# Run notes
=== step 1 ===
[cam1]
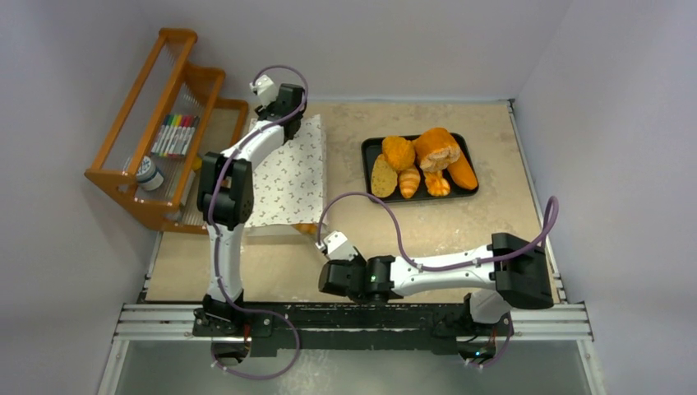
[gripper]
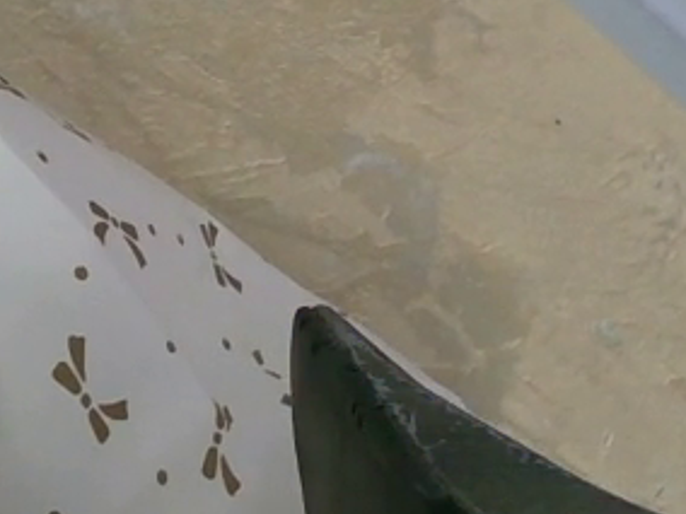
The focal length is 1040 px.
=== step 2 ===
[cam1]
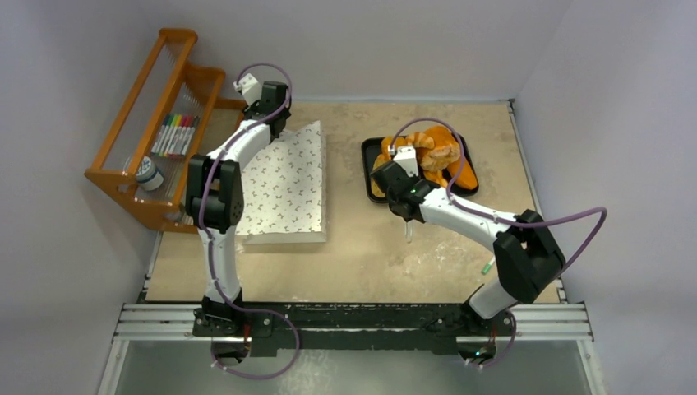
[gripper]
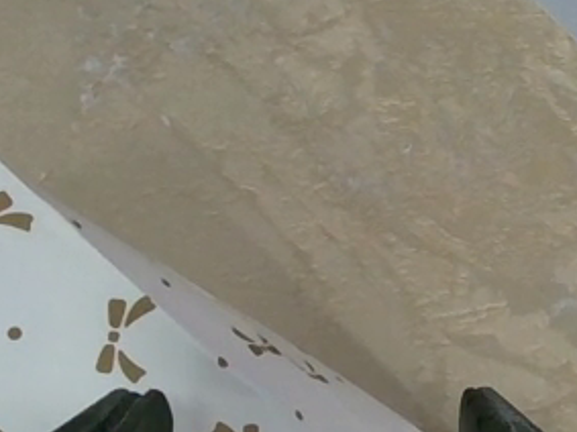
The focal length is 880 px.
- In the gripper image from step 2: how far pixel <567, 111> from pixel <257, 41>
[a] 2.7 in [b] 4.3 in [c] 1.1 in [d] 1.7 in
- [b]
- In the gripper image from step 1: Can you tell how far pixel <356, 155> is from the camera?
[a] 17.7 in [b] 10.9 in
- [b]
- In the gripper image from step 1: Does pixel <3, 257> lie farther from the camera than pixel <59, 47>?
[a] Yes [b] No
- [b]
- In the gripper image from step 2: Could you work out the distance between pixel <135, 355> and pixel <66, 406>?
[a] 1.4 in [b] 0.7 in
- [b]
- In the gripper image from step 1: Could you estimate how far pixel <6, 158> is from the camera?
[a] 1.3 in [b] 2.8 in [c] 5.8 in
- [c]
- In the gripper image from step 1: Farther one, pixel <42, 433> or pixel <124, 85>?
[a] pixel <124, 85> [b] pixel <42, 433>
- [a]
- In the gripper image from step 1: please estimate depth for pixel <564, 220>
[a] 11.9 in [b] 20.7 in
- [a]
